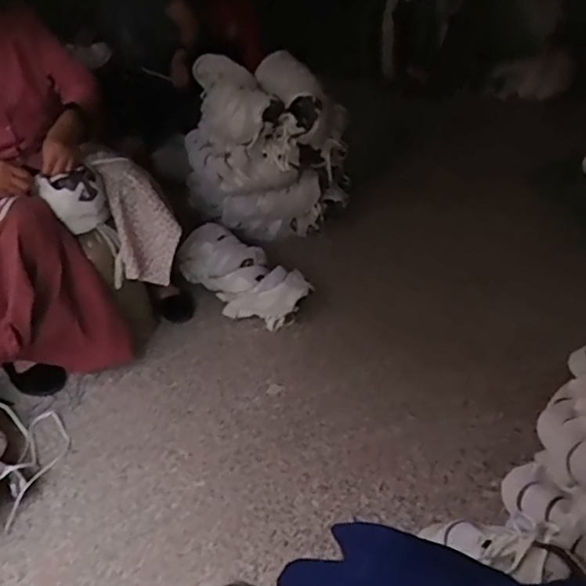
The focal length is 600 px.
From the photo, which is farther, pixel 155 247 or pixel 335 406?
pixel 155 247

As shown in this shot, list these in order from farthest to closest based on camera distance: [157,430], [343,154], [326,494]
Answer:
[343,154] → [157,430] → [326,494]

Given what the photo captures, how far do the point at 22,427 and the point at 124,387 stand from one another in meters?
0.223

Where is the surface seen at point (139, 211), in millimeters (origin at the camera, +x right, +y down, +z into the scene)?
(-353, -186, 1373)

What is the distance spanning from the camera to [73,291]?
1311 millimetres

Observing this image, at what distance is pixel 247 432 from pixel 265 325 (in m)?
0.363

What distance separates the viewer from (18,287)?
1240mm

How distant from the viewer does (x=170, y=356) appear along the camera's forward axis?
1457mm

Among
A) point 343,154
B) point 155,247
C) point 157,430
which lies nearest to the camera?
point 157,430

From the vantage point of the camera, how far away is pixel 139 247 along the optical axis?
1.383 meters

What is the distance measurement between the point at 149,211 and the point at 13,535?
71.3 cm

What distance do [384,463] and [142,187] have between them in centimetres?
79.5

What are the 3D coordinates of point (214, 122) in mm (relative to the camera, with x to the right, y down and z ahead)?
(-227, -491, 1725)

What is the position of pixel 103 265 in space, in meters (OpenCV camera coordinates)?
(-0.426, -0.061, 1.347)

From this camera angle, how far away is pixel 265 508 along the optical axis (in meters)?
1.058

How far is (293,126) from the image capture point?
66.40 inches

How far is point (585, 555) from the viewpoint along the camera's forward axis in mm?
817

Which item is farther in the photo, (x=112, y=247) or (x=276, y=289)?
(x=276, y=289)

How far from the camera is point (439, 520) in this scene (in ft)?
3.277

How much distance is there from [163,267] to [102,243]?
147mm

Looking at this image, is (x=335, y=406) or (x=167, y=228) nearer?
(x=335, y=406)

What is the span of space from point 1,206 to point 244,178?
68.8cm

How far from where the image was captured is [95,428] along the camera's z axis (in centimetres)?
126.2
